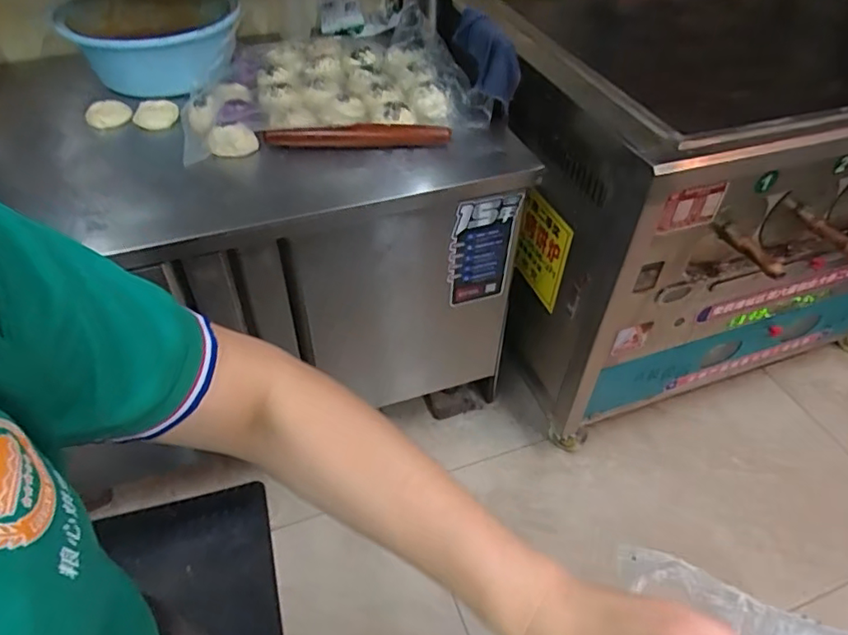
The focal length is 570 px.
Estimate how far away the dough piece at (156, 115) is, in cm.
118.0
